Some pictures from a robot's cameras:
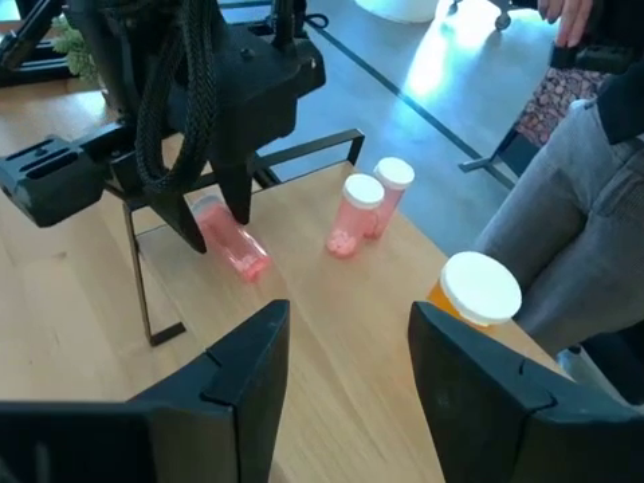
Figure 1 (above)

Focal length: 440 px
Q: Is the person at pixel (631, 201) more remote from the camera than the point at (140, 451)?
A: Yes.
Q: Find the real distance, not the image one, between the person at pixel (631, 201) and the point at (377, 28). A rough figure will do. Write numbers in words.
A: Two hundred seventy-two centimetres.
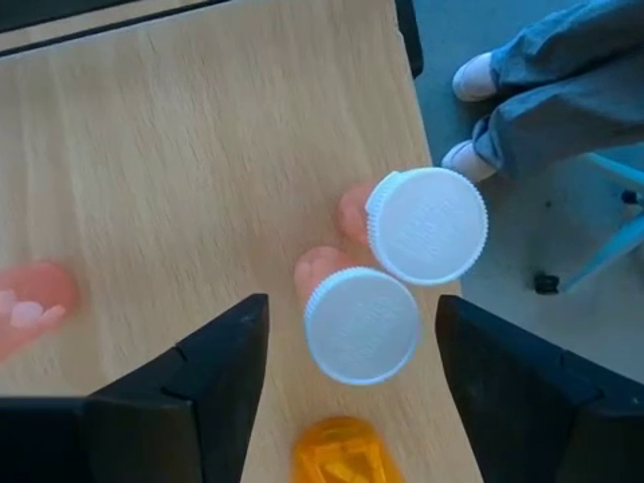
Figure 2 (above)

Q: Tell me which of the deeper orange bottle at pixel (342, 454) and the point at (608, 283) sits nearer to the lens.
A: The deeper orange bottle at pixel (342, 454).
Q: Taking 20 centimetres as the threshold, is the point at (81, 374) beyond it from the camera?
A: No.
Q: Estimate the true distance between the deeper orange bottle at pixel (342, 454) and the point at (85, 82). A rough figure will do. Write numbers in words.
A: Fifteen centimetres.
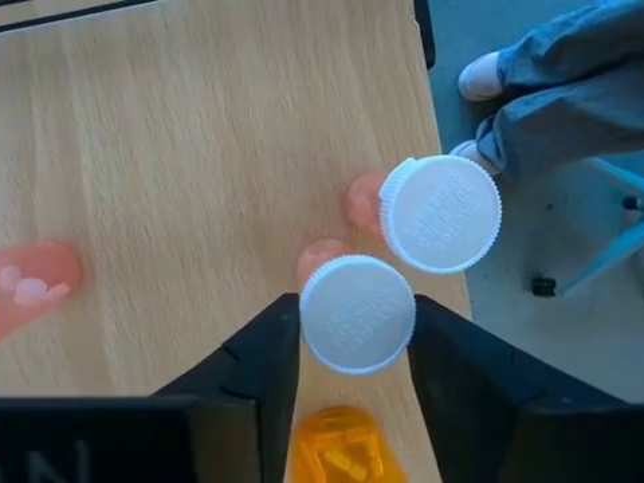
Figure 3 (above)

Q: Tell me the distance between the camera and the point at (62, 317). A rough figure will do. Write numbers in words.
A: Fifteen centimetres.
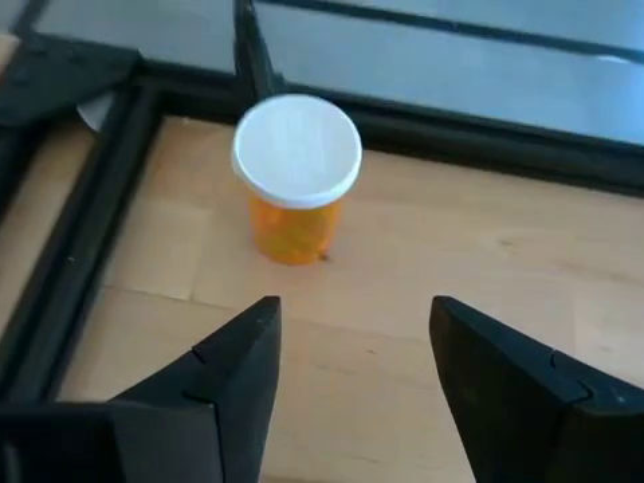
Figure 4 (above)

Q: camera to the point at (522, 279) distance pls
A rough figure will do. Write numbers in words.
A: Twenty-one centimetres.
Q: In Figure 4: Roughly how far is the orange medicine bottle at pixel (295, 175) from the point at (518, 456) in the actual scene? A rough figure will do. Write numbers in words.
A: Eleven centimetres.
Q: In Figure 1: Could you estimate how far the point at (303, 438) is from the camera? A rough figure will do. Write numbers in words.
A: Twenty-three centimetres.
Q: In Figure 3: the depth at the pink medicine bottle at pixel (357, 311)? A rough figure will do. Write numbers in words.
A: Ten centimetres.
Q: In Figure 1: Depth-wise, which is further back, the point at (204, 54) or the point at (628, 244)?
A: The point at (628, 244).
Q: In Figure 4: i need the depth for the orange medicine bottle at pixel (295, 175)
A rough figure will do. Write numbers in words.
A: Fifteen centimetres.
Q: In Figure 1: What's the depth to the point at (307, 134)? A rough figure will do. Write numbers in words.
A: One hundred ninety-five centimetres.
